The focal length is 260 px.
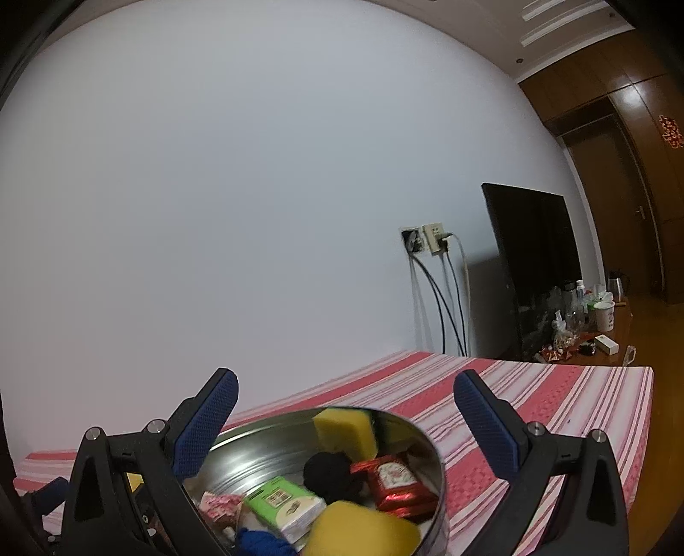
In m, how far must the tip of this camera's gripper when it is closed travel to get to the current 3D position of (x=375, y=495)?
0.142

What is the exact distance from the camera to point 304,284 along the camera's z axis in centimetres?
58.3

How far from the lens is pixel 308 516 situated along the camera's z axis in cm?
15.5

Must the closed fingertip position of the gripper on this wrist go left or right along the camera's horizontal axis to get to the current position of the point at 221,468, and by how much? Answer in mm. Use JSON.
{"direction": "left", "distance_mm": 148}

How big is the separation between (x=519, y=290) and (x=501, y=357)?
0.338m

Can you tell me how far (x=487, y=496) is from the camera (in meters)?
0.149

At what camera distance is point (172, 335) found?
446 mm

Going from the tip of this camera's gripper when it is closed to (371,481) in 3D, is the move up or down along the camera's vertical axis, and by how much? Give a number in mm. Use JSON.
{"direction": "down", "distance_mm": 128}

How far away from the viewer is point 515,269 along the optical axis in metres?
0.657

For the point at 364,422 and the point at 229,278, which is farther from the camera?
the point at 229,278

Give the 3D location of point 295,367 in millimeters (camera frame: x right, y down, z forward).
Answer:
(-110, 162, 556)

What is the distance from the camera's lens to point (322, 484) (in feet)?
0.624

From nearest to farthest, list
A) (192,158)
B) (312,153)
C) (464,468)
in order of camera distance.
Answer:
(464,468)
(192,158)
(312,153)

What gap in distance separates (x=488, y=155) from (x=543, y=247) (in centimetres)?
55.9

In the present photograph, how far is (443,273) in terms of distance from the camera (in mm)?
773

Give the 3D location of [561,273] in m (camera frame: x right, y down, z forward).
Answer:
(0.885, -0.080, 0.811)

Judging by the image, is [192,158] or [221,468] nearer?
[221,468]

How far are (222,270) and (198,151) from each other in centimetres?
30.3

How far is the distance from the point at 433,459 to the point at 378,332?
49.1 centimetres

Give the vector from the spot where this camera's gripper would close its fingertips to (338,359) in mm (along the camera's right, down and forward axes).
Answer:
(-19, 119, 473)

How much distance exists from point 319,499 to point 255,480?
4.42 inches

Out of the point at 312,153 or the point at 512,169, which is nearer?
the point at 312,153

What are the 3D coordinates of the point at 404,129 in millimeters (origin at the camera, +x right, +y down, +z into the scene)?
(204, -566, 774)

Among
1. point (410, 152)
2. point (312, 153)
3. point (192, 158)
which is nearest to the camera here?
point (192, 158)

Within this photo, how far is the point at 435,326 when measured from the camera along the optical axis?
29.14 inches

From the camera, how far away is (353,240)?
648mm

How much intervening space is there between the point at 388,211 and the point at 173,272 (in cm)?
56.4
